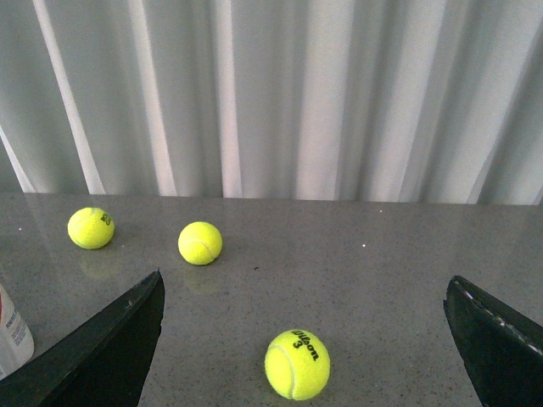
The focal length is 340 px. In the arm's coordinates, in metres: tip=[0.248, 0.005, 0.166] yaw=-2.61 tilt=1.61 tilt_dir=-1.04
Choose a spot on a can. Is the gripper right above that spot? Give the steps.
Can: pixel (13, 340)
Going straight down, the gripper lands: below the picture
Error right in the picture ≈ -0.285 m
Error up in the picture ≈ 0.168 m
Picture right, in the arm's axes = (cos(yaw), sin(yaw)) = (cos(-2.61), sin(-2.61)) = (-0.862, -0.507)
Picture up, in the arm's axes = (-sin(yaw), cos(yaw)) = (0.507, -0.862)
Move = error right * picture right + error up * picture up = -0.285 * (-0.862, -0.507) + 0.168 * (0.507, -0.862) = (0.331, 0.000) m
Target = tip + move = (0.248, 0.005) + (0.331, 0.000) = (0.579, 0.005) m
Distance to move = sqrt(0.331^2 + 0.000^2) = 0.331 m
Lined up (within 0.02 m)? 0.331 >= 0.02, so no
